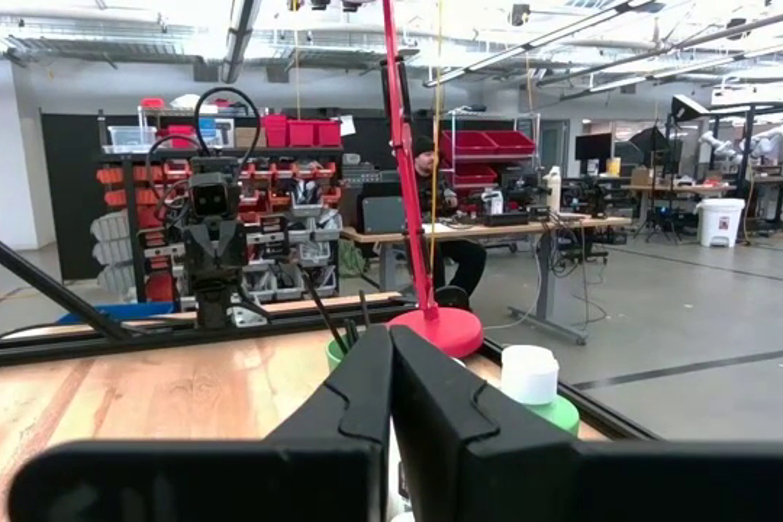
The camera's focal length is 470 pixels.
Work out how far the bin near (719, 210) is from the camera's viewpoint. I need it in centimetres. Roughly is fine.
492 cm
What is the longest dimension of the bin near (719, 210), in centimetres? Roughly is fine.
50 cm
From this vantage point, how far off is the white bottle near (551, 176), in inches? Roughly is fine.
116 in
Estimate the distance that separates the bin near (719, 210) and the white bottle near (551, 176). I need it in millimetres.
3335 mm
